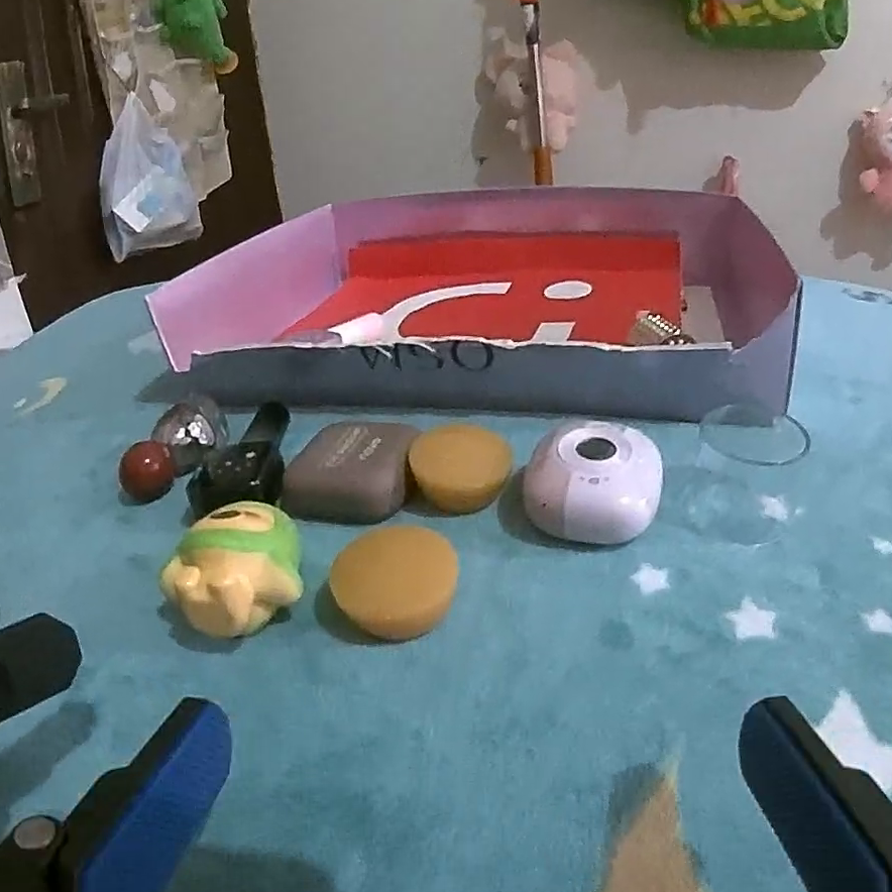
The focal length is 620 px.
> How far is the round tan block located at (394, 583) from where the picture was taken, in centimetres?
17.3
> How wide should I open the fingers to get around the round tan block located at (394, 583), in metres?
0.038
